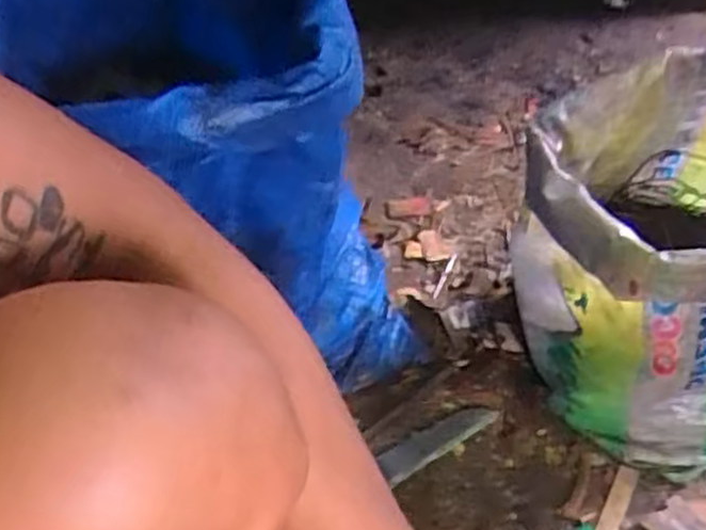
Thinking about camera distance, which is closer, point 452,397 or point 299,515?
point 299,515

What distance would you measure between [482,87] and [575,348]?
0.599 metres

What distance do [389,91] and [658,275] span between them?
2.590ft

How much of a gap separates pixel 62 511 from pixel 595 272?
550mm

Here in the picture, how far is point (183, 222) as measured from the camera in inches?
14.22

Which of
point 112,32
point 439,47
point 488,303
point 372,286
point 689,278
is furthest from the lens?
point 439,47

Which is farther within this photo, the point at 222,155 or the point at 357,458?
the point at 222,155

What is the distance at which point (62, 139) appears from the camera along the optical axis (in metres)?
0.336

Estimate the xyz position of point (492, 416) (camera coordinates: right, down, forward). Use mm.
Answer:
(147, 160, 856)

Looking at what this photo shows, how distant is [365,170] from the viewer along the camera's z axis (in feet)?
3.709

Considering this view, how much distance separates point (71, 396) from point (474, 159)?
3.225 feet

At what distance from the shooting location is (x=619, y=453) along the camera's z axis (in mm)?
816

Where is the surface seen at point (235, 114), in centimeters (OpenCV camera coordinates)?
(-7.4, -9.5, 52.7)

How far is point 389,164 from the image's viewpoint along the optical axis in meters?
1.151

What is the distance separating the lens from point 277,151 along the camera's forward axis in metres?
0.566

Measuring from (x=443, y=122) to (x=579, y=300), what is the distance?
1.788 ft

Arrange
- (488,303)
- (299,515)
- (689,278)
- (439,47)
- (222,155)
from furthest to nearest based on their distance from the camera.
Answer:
(439,47) > (488,303) > (689,278) > (222,155) > (299,515)

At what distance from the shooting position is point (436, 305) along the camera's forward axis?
37.30 inches

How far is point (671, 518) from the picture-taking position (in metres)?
0.770

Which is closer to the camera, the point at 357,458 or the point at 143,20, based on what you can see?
the point at 357,458

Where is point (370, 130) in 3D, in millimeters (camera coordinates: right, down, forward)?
(26, -192, 1183)

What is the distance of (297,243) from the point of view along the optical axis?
65.3 centimetres

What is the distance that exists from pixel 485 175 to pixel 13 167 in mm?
883
